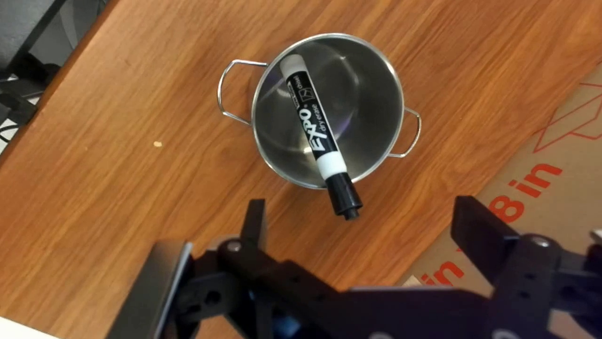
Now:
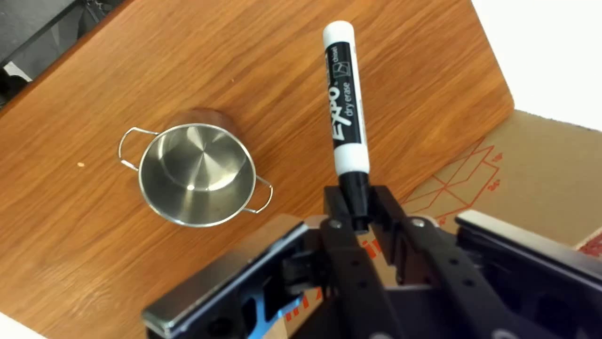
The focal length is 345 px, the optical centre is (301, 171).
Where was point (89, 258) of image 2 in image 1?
hidden
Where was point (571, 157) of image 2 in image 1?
out of view
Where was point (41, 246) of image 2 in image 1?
[127, 260]
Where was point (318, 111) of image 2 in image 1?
[438, 18]
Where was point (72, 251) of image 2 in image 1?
hidden
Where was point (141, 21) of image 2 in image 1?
out of view
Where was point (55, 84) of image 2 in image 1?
[109, 38]
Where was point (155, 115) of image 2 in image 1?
[239, 59]
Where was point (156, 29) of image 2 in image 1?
out of view
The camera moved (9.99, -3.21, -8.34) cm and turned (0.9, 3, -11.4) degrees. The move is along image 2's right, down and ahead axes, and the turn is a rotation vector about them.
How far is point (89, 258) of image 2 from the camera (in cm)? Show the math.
Match in image 1: hidden, so can't triangulate
Depth by eye ≈ 37.7 cm
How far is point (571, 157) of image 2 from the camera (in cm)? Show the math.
Match in image 1: out of view, so can't triangulate
Depth by eye ≈ 32.5 cm
